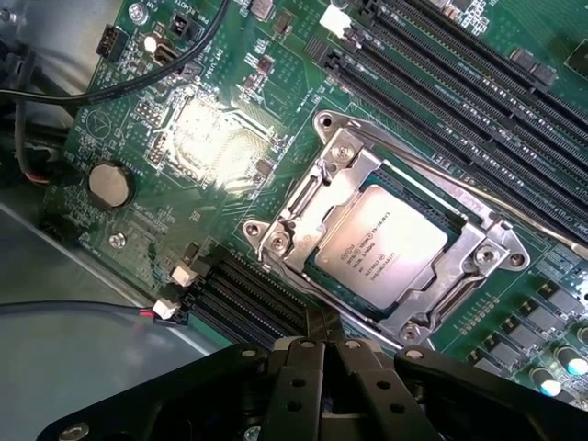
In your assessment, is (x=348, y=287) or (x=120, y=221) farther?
(x=120, y=221)

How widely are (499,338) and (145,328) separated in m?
0.157

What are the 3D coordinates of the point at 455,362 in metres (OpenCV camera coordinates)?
(0.045, 0.038, 0.099)

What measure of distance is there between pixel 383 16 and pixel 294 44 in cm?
3.4

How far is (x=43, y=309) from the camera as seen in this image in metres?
0.145

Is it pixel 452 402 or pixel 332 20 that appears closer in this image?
pixel 452 402

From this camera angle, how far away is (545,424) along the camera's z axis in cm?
7.2

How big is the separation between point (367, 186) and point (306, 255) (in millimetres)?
38

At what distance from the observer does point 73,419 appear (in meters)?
0.074

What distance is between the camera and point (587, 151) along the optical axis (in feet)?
0.417

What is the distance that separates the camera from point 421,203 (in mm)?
140

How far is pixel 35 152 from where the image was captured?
14.8 cm

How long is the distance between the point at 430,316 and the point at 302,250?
6.0cm

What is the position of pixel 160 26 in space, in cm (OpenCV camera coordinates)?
(-5.4, -8.0, 14.4)

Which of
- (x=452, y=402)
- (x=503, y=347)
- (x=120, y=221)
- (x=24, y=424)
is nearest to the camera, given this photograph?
(x=452, y=402)

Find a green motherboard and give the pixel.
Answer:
(139, 221)

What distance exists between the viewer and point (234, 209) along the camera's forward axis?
0.160 m

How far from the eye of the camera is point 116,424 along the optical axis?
0.237ft
